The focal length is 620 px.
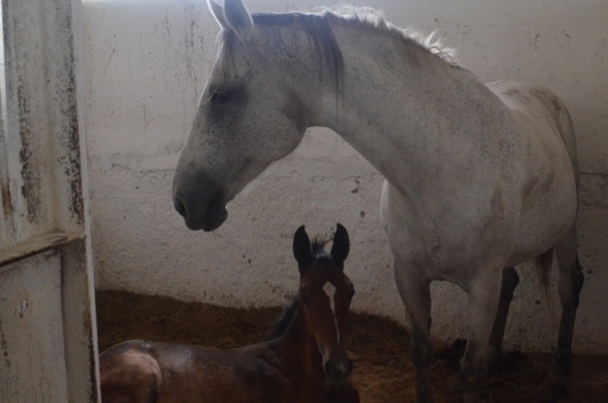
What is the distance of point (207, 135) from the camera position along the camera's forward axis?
210 centimetres

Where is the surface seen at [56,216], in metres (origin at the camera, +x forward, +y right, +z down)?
(1.34, -0.52, 0.03)

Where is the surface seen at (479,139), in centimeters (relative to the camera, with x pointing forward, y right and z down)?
(220, 64, -23)

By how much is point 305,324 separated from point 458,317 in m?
1.35

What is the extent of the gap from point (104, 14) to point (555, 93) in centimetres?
295

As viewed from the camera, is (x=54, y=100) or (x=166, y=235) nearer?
(x=54, y=100)

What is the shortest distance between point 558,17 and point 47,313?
291 centimetres

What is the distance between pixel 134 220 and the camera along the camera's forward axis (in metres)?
4.39

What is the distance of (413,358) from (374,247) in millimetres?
1150

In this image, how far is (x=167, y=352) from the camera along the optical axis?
2598 millimetres

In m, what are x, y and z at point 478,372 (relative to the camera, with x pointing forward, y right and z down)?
(2.28, 0.66, 0.65)

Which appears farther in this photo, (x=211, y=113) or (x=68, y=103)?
(x=211, y=113)

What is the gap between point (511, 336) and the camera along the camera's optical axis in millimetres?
3422

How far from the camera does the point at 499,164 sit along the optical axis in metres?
2.22

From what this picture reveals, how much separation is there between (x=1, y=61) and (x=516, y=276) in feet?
12.0

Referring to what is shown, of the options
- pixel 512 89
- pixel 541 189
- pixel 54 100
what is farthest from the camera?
pixel 512 89

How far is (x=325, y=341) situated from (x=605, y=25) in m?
2.23

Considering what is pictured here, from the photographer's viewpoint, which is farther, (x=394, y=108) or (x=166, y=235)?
(x=166, y=235)

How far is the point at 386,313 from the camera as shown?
3724 mm

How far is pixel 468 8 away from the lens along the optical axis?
10.9 feet

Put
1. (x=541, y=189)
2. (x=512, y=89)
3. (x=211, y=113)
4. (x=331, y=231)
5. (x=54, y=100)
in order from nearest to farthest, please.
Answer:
(x=54, y=100) < (x=211, y=113) < (x=541, y=189) < (x=512, y=89) < (x=331, y=231)

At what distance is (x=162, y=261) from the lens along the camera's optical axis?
14.3 ft

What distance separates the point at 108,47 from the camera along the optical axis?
4.29m
